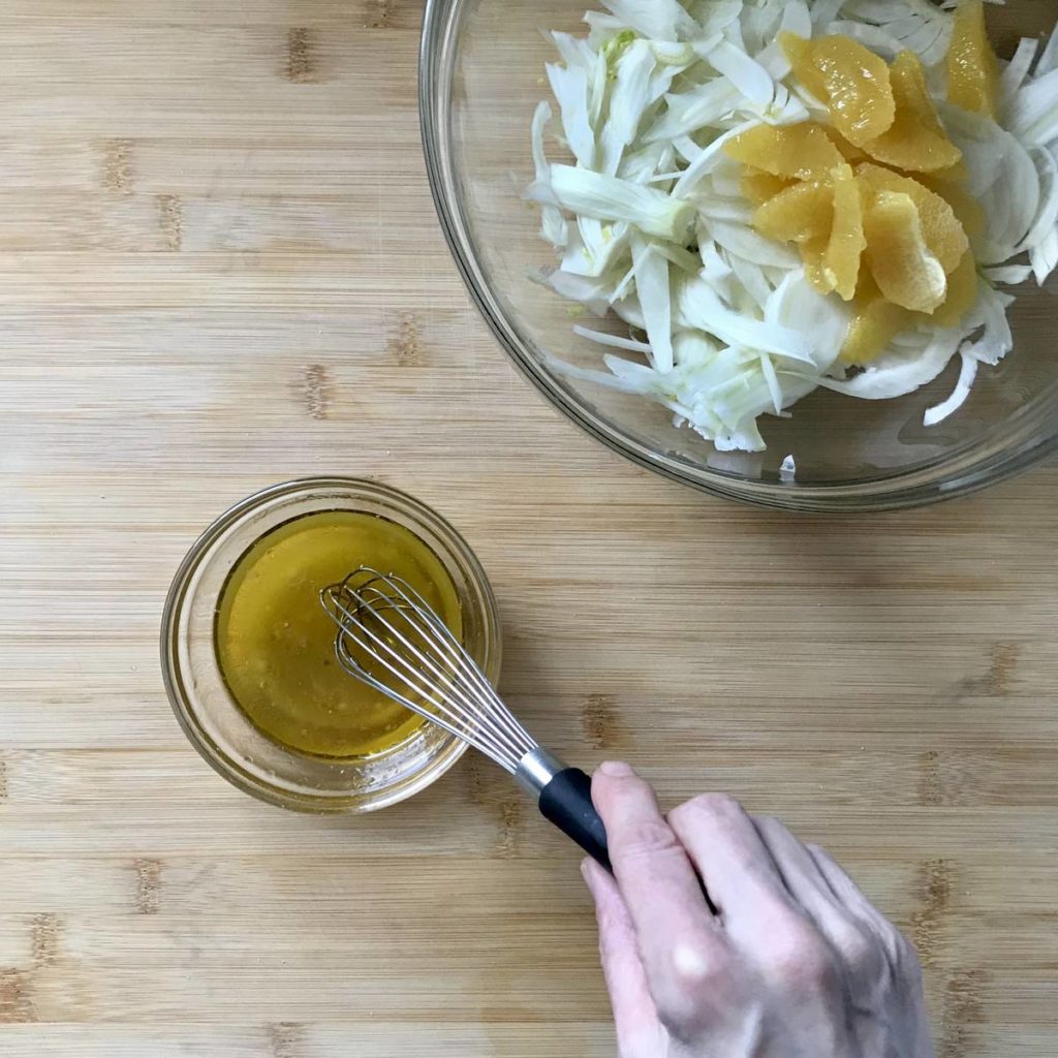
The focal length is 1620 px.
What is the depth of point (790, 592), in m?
0.502
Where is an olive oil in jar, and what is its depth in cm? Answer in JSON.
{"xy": [304, 631], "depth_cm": 50.2}
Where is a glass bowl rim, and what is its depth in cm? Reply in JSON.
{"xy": [188, 704], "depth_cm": 48.8}
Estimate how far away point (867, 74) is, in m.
0.449
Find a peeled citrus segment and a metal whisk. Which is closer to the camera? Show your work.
Peeled citrus segment: at (844, 234), depth ≈ 45.0 cm
Metal whisk: at (450, 693), depth ≈ 49.5 cm
Comparison: 45.0 < 49.5
Closer to the camera: peeled citrus segment
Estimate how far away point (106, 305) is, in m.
0.497
